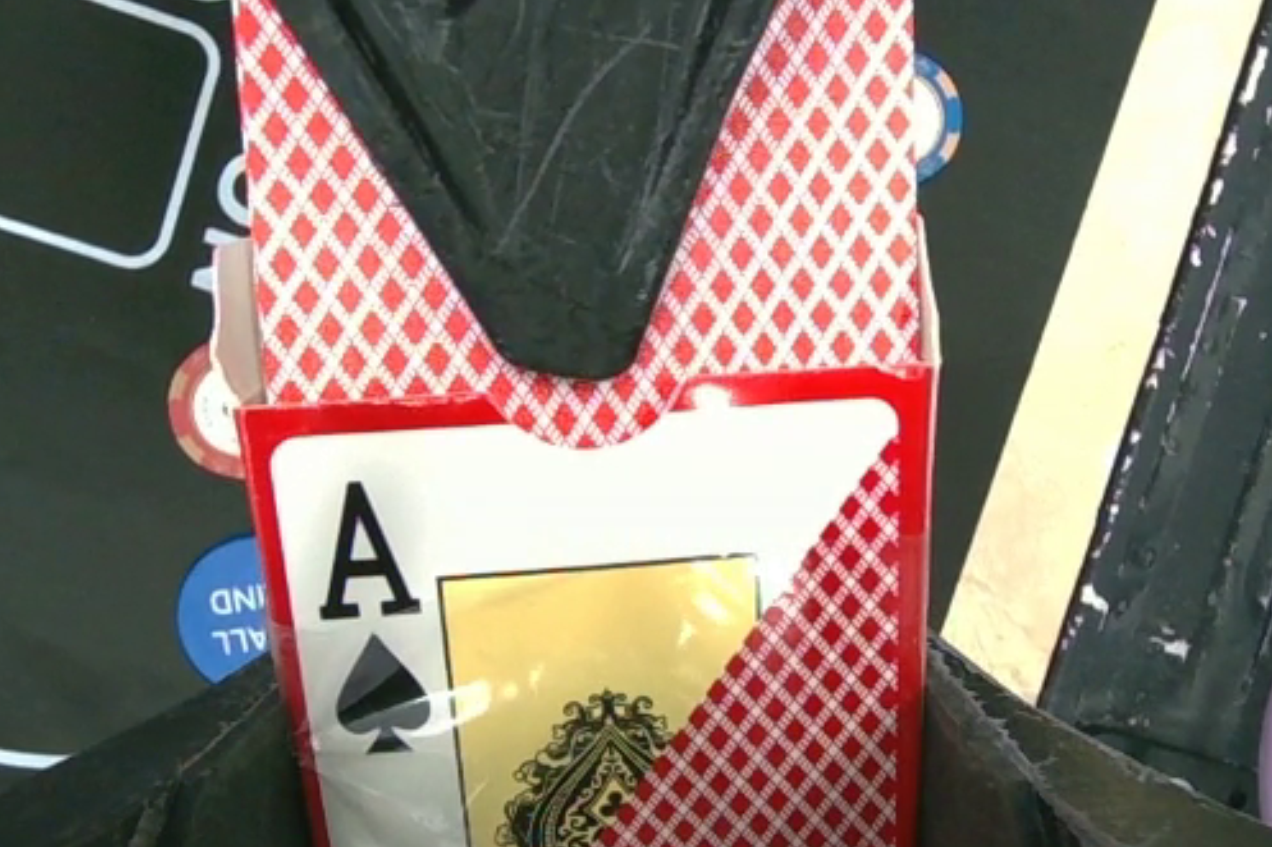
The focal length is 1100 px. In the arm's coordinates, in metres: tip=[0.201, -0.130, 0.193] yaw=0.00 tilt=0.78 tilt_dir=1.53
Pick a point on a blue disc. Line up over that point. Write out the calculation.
Blue disc: pixel (221, 625)
Spot straight below the gripper: (628, 635)
Offset right in the picture ~ -0.120 m
Offset up in the picture ~ -0.037 m
Picture right, in the arm's axes = (cos(yaw), sin(yaw)) = (cos(0.00), sin(0.00)) = (1.000, 0.000)
Picture up, in the arm's axes = (-sin(yaw), cos(yaw)) = (0.000, 1.000)
Move = offset right * picture right + offset up * picture up = -0.120 * (1.000, 0.000) + (-0.037) * (0.000, 1.000) = (-0.120, -0.037) m
Target = tip + move = (0.201, -0.130) + (-0.120, -0.037) = (0.081, -0.167) m
Distance to move = sqrt((-0.120)**2 + (-0.037)**2) = 0.126 m
Lined up before moving (within 0.02 m)? 0.126 >= 0.02, so no
